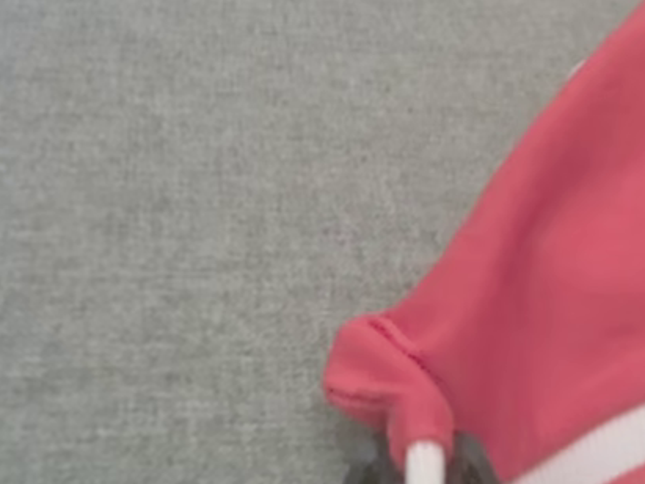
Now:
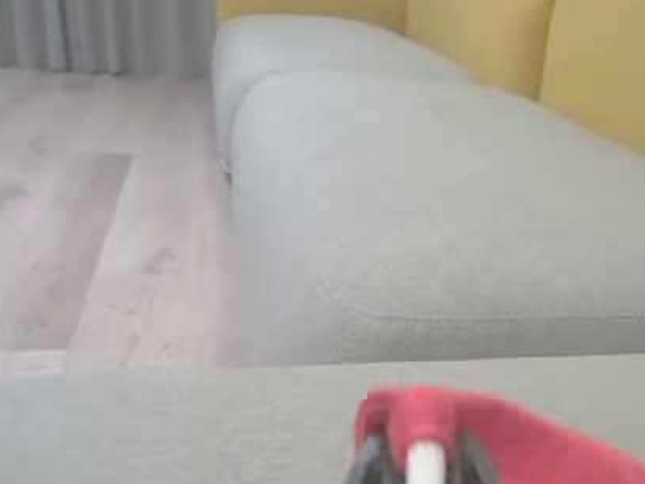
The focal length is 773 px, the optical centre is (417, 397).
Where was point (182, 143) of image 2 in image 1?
out of view
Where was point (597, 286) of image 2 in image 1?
out of view
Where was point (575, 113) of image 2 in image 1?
out of view
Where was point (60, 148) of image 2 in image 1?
out of view
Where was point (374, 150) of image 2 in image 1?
out of view
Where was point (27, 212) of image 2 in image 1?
out of view
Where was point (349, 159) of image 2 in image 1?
out of view
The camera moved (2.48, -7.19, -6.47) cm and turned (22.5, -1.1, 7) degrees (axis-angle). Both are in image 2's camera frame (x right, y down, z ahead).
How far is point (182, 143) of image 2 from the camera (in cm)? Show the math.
Match in image 1: out of view, so can't triangulate
Depth ≈ 226.4 cm
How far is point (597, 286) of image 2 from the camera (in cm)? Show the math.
Match in image 1: out of view, so can't triangulate
Depth ≈ 62.5 cm
